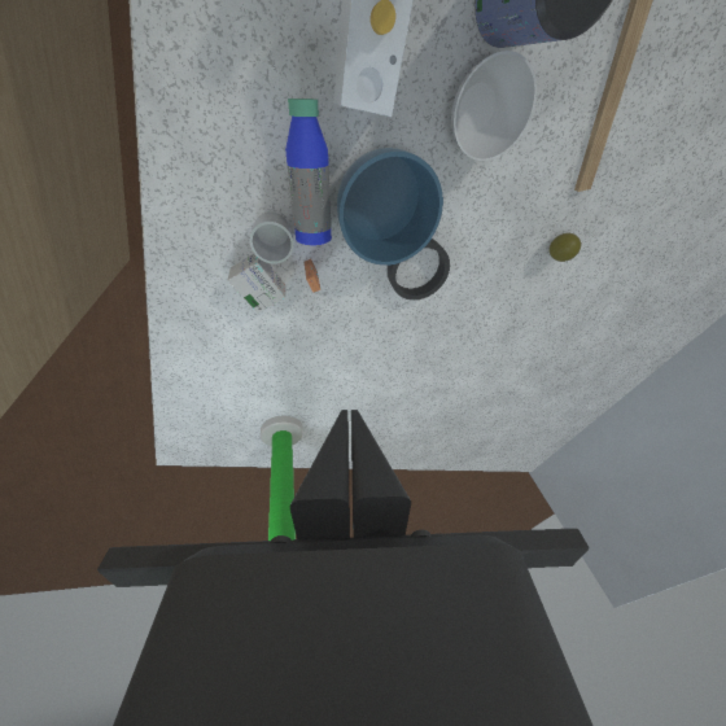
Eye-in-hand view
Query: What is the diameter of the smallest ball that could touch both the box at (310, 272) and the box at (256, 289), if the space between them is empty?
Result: approx. 0.04 m
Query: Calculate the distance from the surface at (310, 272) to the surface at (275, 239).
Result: approx. 0.07 m
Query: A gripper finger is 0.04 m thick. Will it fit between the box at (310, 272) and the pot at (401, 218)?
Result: yes
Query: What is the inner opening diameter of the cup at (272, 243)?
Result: approx. 0.05 m
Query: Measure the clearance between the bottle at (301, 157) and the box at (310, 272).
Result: approx. 0.04 m
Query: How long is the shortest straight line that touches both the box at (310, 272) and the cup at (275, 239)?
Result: approx. 0.03 m
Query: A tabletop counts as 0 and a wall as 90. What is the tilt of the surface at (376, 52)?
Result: approx. 0°
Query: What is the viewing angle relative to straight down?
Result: approx. 43°
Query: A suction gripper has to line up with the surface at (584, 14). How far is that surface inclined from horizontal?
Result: approx. 0°
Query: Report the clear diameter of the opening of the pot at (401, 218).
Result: approx. 0.12 m
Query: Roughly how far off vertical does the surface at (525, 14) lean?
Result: approx. 0°
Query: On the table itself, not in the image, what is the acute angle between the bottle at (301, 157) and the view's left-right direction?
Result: approx. 88°
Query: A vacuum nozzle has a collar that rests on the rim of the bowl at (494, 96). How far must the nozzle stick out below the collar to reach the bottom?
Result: approx. 0.04 m
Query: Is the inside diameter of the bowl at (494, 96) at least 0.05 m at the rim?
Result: yes
